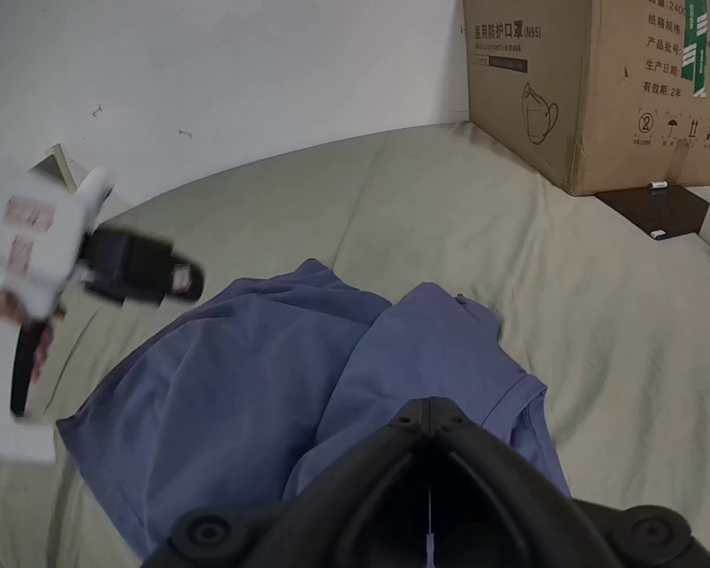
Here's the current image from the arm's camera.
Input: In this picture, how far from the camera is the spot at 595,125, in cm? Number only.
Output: 36.0
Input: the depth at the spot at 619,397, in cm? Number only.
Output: 19.3
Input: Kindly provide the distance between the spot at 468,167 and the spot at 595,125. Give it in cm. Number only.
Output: 27.0
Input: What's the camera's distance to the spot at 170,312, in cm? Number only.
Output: 43.6
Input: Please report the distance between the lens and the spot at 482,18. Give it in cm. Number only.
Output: 58.7
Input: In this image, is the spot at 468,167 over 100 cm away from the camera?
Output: no
